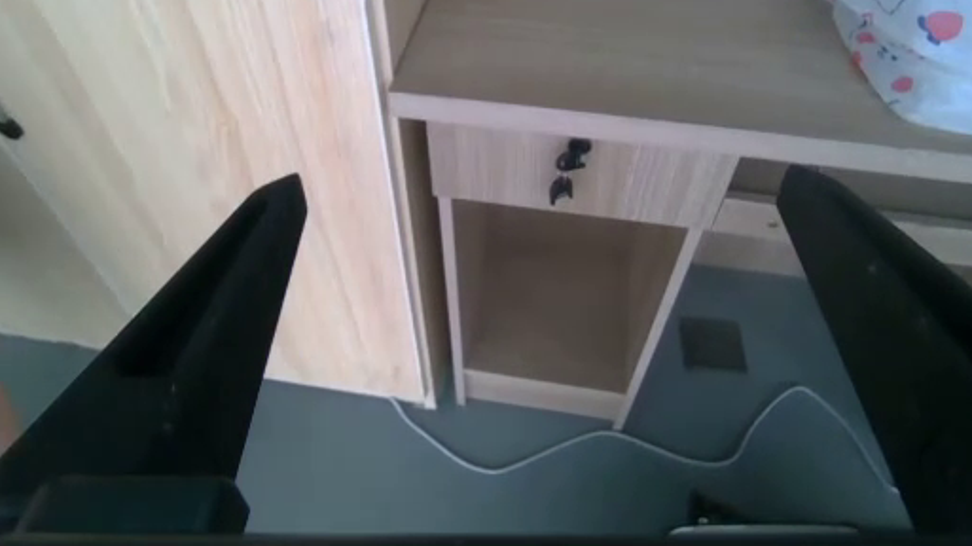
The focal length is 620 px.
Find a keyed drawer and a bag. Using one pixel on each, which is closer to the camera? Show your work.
Keyed drawer: pixel (643, 184), depth ≈ 60.0 cm
Bag: pixel (967, 46), depth ≈ 48.4 cm
Depths: 48.4 < 60.0
Closer: bag
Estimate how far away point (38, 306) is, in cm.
94.6
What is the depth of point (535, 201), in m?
0.64
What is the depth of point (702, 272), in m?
1.22
